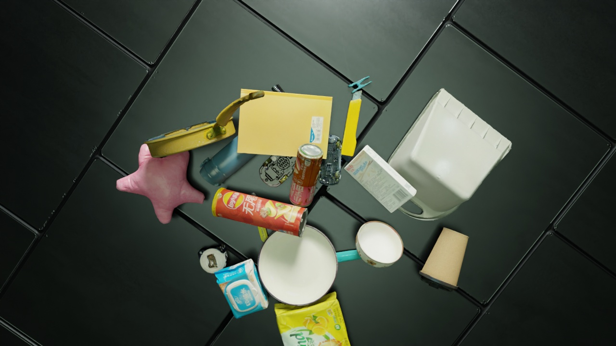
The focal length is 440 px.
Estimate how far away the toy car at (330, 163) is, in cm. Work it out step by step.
Edges: (337, 136), (326, 185)
True size across the line of sight ~ 12.0 cm
Size in the image = sqrt((337 - 326)**2 + (185 - 136)**2) = 50 px
Distance = focal length * true size / size in the image = 440 * 12.0 / 50 = 105.6 cm
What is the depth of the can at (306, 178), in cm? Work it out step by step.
Edges: (312, 143), (298, 206)
True size across the line of sight ~ 14.6 cm
Size in the image = sqrt((312 - 298)**2 + (206 - 143)**2) = 65 px
Distance = focal length * true size / size in the image = 440 * 14.6 / 65 = 98.8 cm
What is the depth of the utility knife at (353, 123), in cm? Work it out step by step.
Edges: (356, 91), (347, 156)
True size across the line of sight ~ 15.5 cm
Size in the image = sqrt((356 - 347)**2 + (156 - 91)**2) = 66 px
Distance = focal length * true size / size in the image = 440 * 15.5 / 66 = 103.3 cm
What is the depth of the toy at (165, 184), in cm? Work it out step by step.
Edges: (138, 153), (203, 202)
True size across the line of sight ~ 19.3 cm
Size in the image = sqrt((203 - 138)**2 + (202 - 153)**2) = 81 px
Distance = focal length * true size / size in the image = 440 * 19.3 / 81 = 104.8 cm
